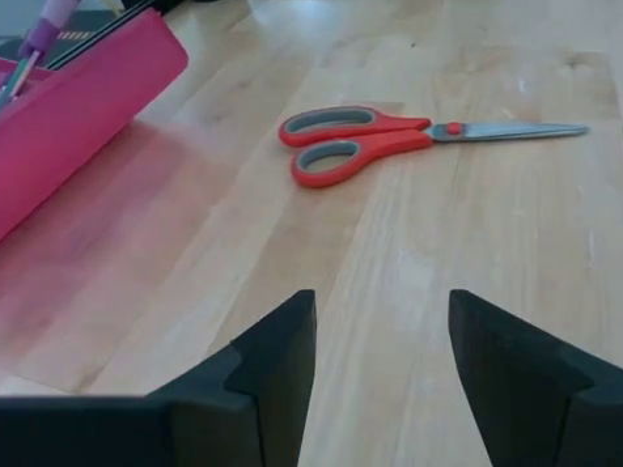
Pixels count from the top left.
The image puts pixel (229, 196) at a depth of 27.4 centimetres.
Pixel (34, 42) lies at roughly 24.5 centimetres from the camera.
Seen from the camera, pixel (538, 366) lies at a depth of 6.3 centimetres.
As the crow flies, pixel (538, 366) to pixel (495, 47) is 34.5 centimetres.
